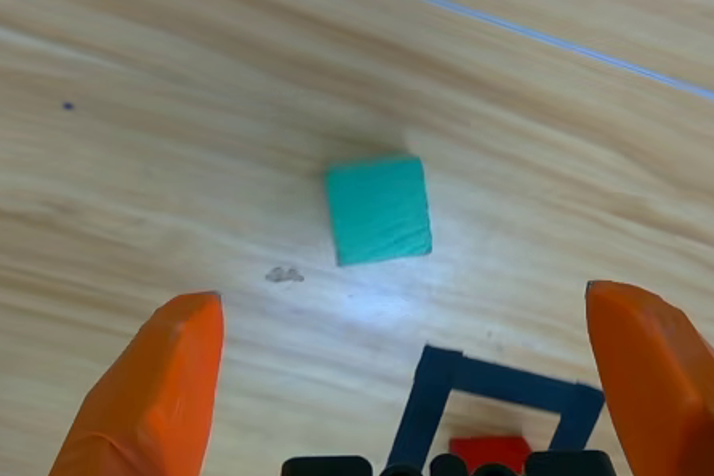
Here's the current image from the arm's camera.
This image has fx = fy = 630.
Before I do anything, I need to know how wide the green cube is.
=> ~0.038 m
